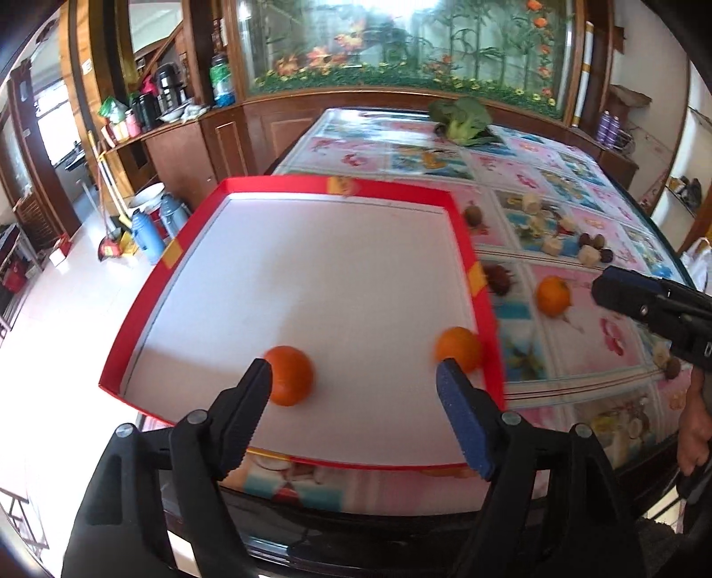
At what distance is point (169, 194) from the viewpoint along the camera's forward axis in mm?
1232

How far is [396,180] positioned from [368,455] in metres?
0.323

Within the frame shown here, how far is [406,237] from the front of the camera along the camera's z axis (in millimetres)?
254

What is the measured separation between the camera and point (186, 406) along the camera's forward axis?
0.145 m

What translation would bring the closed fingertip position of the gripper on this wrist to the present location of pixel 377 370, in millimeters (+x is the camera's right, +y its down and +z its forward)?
(15, 14, 37)

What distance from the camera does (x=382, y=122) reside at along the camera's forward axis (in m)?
0.532

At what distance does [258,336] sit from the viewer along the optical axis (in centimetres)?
18.1

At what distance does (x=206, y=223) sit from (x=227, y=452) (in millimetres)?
255

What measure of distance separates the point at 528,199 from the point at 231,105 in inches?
55.75

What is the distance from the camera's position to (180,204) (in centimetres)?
127.1

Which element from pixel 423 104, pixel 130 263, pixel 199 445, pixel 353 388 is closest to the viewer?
pixel 199 445

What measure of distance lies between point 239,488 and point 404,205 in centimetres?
29.7

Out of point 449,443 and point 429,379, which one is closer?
point 449,443

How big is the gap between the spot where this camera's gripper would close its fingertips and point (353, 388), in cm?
3.8

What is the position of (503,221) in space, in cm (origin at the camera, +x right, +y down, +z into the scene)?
(18.1, -8.6, 28.6)

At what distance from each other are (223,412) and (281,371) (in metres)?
0.066

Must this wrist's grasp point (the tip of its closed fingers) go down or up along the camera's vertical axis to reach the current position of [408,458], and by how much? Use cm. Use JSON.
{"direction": "down", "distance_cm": 5.9}

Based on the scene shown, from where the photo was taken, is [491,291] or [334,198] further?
[334,198]

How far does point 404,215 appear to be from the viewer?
0.910ft

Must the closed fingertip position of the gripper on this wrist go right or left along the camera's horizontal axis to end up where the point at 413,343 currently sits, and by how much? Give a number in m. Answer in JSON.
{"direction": "right", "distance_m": 0.041}

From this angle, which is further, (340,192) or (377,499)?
(340,192)

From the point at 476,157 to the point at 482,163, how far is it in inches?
1.02

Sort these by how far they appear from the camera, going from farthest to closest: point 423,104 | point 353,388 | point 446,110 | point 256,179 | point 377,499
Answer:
1. point 423,104
2. point 446,110
3. point 256,179
4. point 353,388
5. point 377,499

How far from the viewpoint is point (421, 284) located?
216 millimetres

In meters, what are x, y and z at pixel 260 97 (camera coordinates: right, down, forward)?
(-0.471, -0.999, 1.074)

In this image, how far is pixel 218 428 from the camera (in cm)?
6.6

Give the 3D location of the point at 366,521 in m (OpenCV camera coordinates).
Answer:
(0.007, 0.125, 0.111)
